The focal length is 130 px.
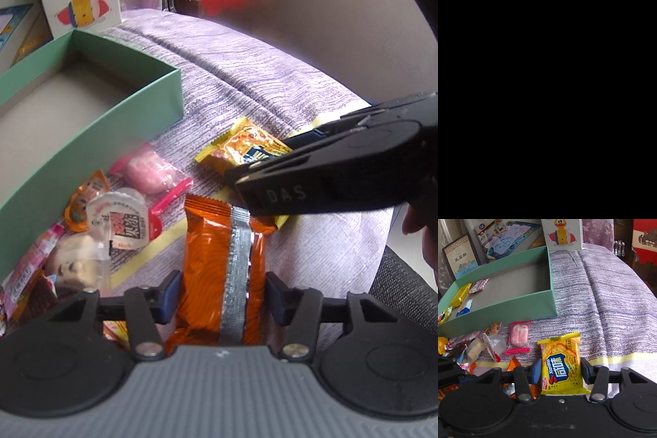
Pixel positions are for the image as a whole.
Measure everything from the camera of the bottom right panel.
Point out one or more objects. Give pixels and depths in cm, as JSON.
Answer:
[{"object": "yellow cracker packet", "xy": [562, 362], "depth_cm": 13.2}, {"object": "open green box", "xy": [516, 308], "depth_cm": 20.0}, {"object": "purple woven cloth", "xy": [615, 290], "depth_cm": 23.6}, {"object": "pink wrapped candy", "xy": [518, 336], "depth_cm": 19.7}]

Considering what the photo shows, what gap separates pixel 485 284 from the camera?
1.169 feet

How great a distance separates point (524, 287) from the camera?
293mm

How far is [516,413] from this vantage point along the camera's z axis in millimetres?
45

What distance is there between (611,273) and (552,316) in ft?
0.704

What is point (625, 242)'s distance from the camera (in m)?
0.562

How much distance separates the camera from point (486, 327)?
0.234 m

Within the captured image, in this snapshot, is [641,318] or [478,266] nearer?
[641,318]

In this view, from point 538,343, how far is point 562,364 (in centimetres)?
4.2

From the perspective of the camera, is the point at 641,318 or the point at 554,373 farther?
the point at 641,318

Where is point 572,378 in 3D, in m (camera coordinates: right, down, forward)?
(0.024, 0.052, 0.119)

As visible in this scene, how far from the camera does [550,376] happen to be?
126 mm

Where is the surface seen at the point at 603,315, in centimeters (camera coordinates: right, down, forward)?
(9.3, -2.1, 19.4)

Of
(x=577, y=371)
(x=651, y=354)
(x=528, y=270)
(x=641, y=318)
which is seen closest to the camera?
(x=577, y=371)

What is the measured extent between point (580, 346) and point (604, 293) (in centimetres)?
12.4

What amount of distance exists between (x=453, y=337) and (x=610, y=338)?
1.151 ft

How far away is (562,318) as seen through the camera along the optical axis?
8.39 inches

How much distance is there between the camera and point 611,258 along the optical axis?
35.2 cm
